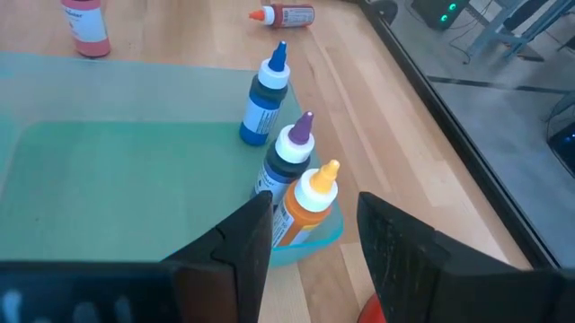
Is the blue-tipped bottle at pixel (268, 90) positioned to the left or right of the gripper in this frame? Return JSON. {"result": "left"}
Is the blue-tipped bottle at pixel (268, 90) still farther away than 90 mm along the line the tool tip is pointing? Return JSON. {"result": true}
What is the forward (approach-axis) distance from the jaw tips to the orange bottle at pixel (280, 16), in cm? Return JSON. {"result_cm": 42.1}
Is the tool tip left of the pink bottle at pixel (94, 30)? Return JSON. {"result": false}
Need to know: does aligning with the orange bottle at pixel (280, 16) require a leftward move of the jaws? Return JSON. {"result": true}
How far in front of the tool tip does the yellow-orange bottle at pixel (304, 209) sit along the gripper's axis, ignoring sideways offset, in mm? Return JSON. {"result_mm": 82}
